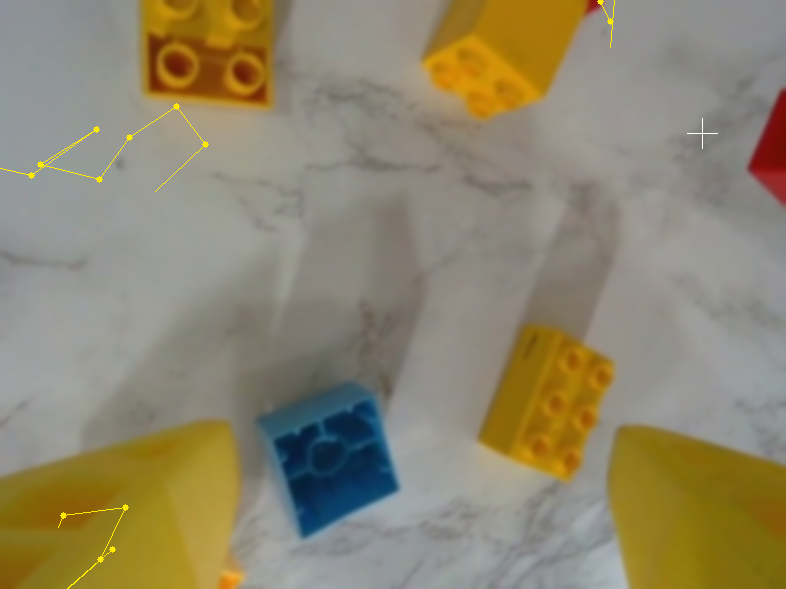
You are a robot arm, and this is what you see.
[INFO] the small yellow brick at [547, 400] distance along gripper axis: 8.3 centimeters
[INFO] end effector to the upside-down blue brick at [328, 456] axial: 5.4 centimeters
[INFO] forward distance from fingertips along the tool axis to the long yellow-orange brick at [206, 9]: 8.8 centimeters
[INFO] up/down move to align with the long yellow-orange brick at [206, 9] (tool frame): up by 5.9 centimeters
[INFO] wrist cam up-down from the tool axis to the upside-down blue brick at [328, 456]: down by 6.0 centimeters
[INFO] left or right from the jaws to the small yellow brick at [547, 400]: right
